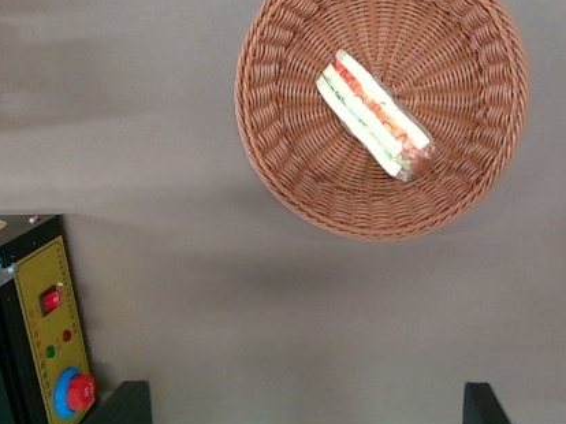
Should the camera pan right to bring the sandwich to the centre of the shot? Answer: yes
Where would you grab the sandwich, its left or right side, to pull it in toward the middle of the image? Answer: left
